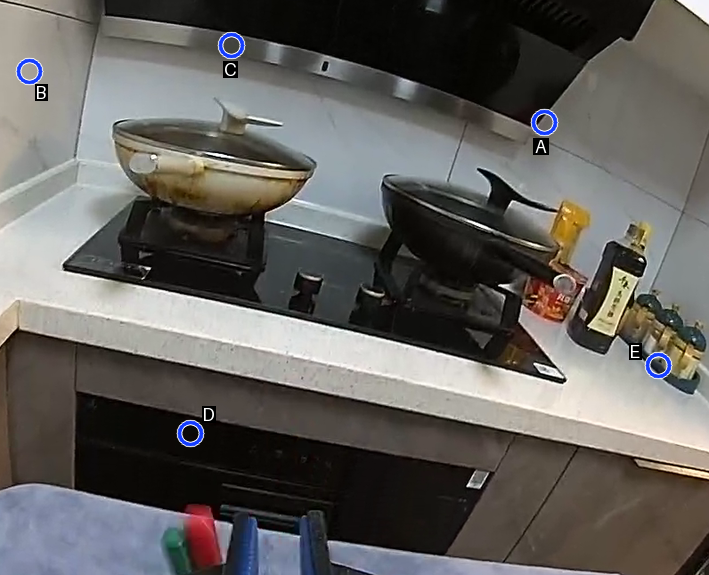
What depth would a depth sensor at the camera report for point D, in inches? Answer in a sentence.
It's about 26.0 inches away.
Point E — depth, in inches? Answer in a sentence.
That's 43.0 inches.
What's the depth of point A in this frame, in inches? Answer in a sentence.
The camera is 45.7 inches from point A.
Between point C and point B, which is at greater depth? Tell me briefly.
Looks like point C.
